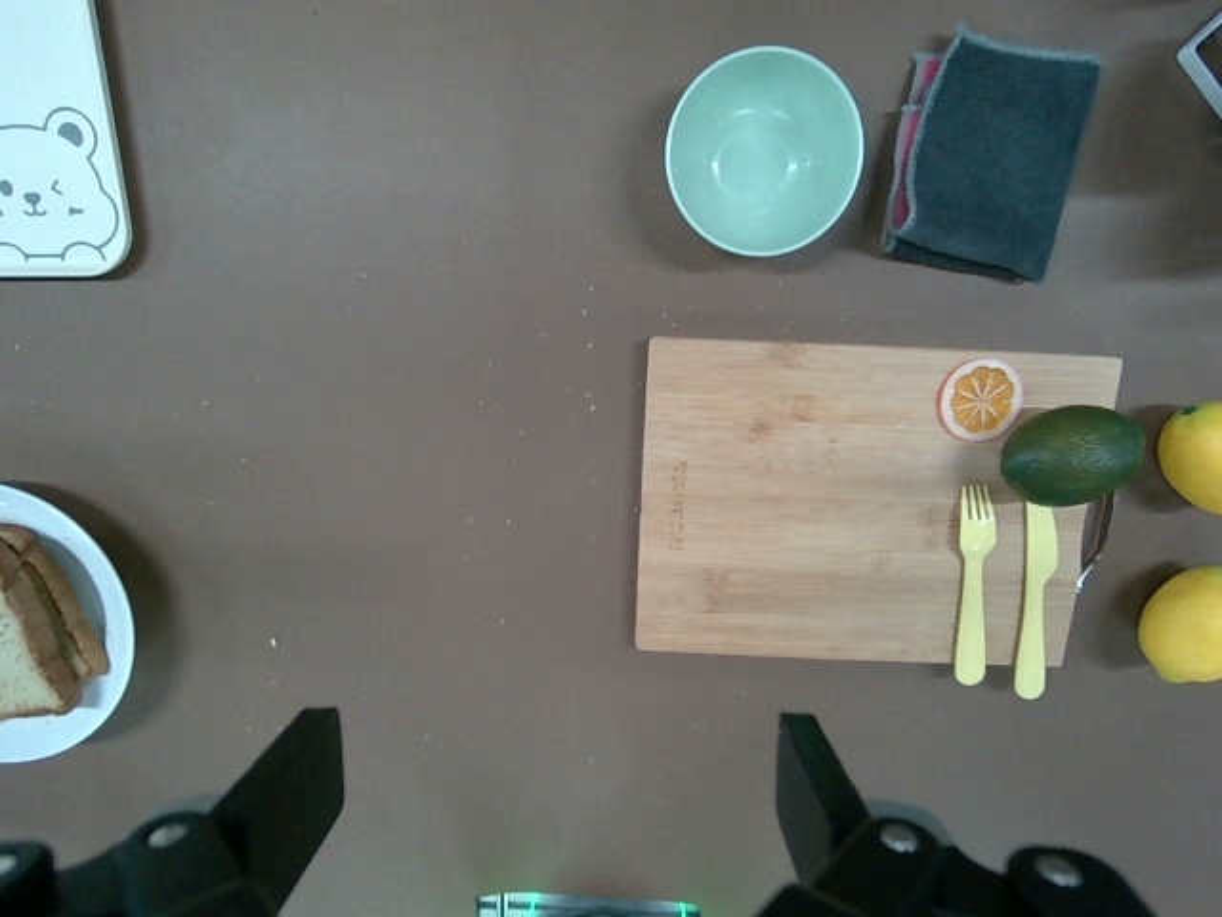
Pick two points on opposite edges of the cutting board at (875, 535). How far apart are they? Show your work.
Real span ≈ 23.8 cm
Edges: (870, 660), (884, 347)
Span in the image = √((884 - 870)² + (660 - 347)²) = 313 px
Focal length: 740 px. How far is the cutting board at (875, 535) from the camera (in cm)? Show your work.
Distance = focal length × real span / span in the image = 740 × 23.8 / 313 = 56.3 cm
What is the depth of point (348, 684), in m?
0.600
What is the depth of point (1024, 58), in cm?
46.3
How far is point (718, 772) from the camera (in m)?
0.608
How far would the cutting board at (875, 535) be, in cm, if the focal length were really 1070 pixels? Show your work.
Distance = focal length × real span / span in the image = 1070 × 23.8 / 313 = 81.4 cm
